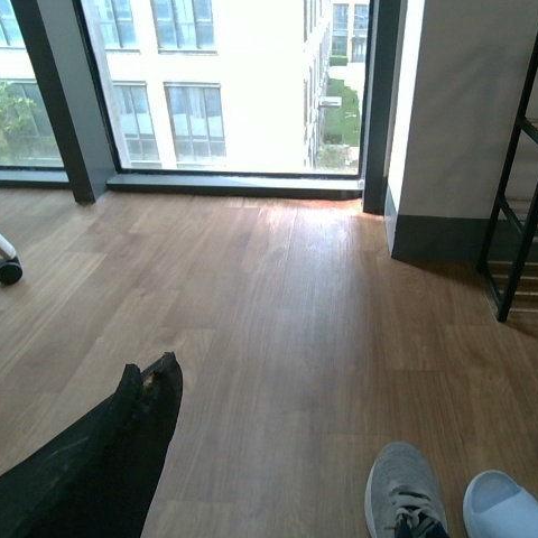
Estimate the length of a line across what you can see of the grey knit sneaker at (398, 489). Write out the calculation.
True size ≈ 8.3 cm
Edge pixels: (367, 489), (438, 489)
Apparent size = 438 - 367 = 71 px
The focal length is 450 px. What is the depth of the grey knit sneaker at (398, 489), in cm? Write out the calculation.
Depth = focal length · true size / apparent size = 450 · 8.3 / 71 = 52.6 cm
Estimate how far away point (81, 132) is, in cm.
132.6
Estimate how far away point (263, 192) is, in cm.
143.5
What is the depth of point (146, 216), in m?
1.339
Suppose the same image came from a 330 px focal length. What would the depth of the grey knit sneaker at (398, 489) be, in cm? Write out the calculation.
Depth = focal length · true size / apparent size = 330 · 8.3 / 71 = 38.6 cm
